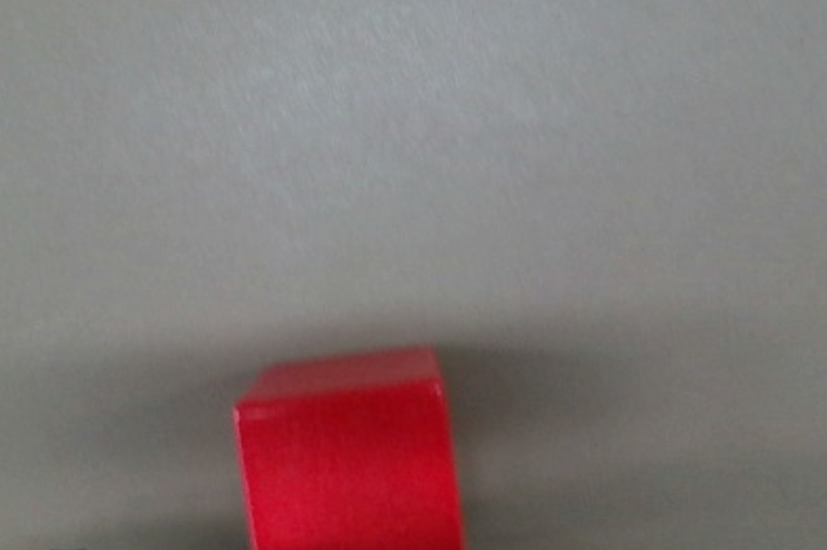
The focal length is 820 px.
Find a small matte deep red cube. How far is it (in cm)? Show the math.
Pixel: (345, 435)
Endpoints: (246, 488), (452, 463)
Size in pixels = √((452 − 246)² + (488 − 463)²) = 208 px
Physical size ≈ 4.7 cm
Depth = focal length × physical size / size in pixels = 820 × 4.7 / 208 = 18.5 cm
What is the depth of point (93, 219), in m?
0.228
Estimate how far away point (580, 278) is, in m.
0.230
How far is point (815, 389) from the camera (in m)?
0.232
